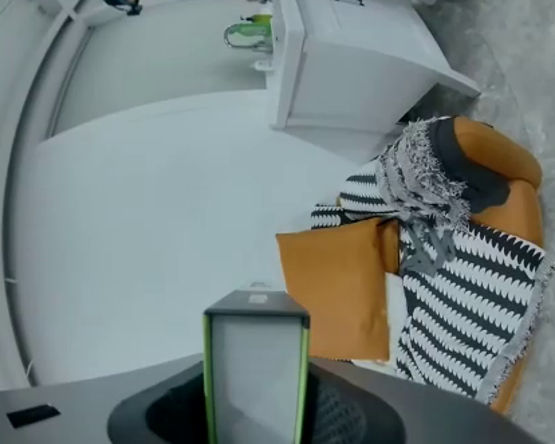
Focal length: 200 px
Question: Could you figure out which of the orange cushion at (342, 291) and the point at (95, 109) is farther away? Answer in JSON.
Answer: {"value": "point at (95, 109)"}

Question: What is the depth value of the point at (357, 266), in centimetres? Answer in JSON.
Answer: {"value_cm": 66}

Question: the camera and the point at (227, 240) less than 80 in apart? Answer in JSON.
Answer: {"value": true}

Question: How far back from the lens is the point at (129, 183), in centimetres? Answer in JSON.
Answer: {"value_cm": 93}

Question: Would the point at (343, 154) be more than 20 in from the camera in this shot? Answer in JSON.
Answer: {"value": true}

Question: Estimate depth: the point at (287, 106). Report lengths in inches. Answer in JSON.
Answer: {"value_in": 34}

